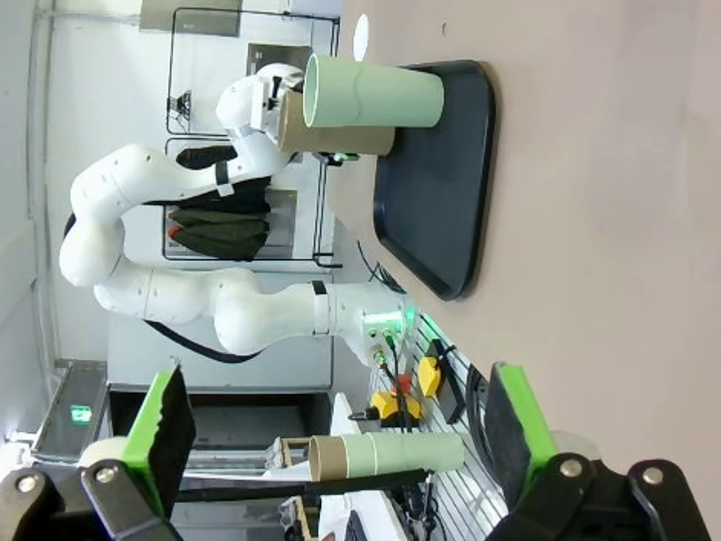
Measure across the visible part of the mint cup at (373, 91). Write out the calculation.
Real span: about 7.0 cm
Edges: (373, 65), (373, 124)
Span in the image = 124 - 65 = 59 px
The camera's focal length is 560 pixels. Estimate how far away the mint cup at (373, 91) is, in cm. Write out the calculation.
Depth = focal length * real span / span in the image = 560 * 7.0 / 59 = 66.4 cm
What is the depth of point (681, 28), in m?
0.284
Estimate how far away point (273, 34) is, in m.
4.056
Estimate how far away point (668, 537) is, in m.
0.066
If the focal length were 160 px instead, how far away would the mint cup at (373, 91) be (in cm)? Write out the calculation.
Depth = focal length * real span / span in the image = 160 * 7.0 / 59 = 19.0 cm
